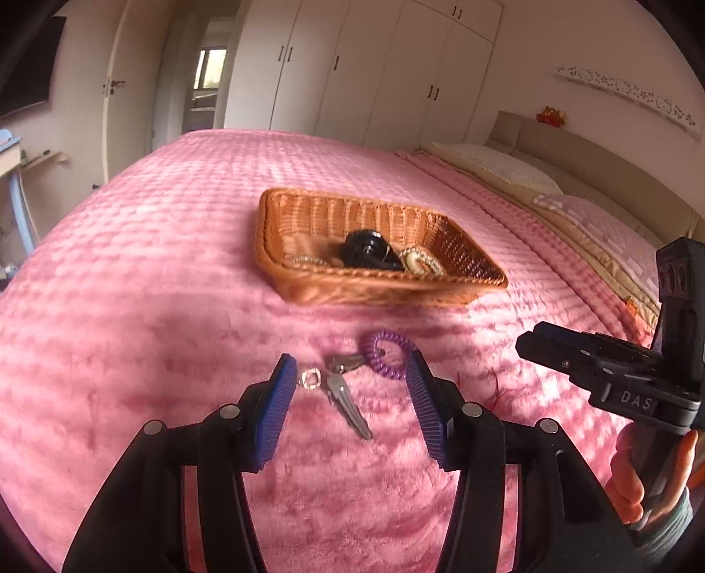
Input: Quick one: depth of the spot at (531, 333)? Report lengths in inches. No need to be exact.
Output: Its depth is about 6 in.
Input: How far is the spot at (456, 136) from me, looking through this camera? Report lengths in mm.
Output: About 2115 mm.
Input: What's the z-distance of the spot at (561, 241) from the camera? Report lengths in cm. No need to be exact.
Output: Estimated at 72 cm.
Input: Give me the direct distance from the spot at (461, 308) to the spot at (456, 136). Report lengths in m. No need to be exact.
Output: Looks like 2.46 m.
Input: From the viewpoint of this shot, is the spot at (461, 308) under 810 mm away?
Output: yes
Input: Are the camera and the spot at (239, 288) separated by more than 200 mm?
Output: yes
